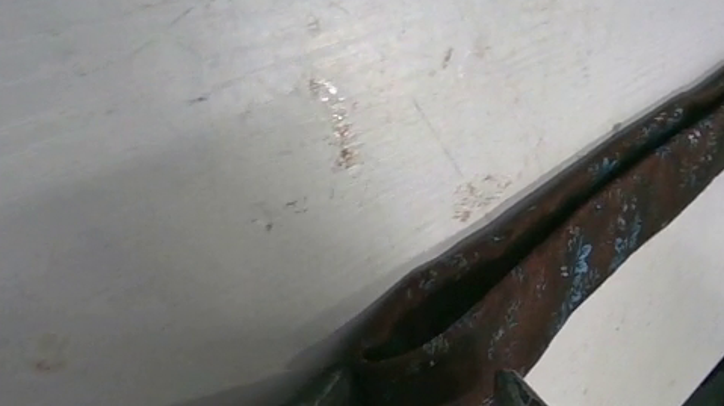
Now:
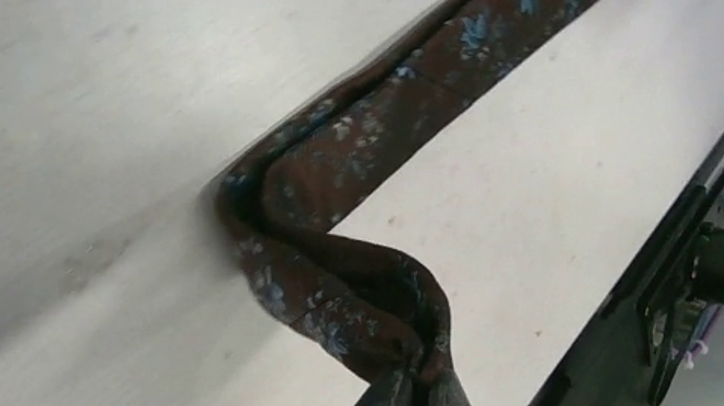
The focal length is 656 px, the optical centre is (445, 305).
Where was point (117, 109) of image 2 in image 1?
[551, 55]
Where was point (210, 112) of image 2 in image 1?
[595, 85]
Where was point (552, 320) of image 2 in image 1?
[683, 375]
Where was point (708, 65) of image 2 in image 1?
out of view
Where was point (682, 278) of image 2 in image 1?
out of view
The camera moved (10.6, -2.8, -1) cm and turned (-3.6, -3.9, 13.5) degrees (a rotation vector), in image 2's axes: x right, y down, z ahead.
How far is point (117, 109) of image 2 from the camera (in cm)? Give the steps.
In image 1: (551, 55)
Lens distortion: small
With the camera's turn undone = (551, 55) rotated by (3.6, 3.9, -13.5) degrees = (532, -20)
Shift in x = 532 - 117 = 415 px
Pixels from centre = 532 - 445 = 87 px
Depth = (focal length · move right - pixels from centre · move ahead) / shift = (656 · 10.6 - 87 · (-1)) / 415 = (6953.6 - (-87)) / 415 = 7040.6 / 415 = 17.0 cm
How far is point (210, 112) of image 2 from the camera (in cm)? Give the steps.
In image 1: (595, 85)
Lens distortion: small
With the camera's turn undone = (595, 85) rotated by (3.6, 3.9, -13.5) degrees = (584, -1)
Shift in x = 584 - 210 = 374 px
Pixels from centre = 584 - 445 = 139 px
Depth = (focal length · move right - pixels from centre · move ahead) / shift = (656 · 10.6 - 139 · (-1)) / 374 = (6953.6 - (-139)) / 374 = 7092.6 / 374 = 19.0 cm
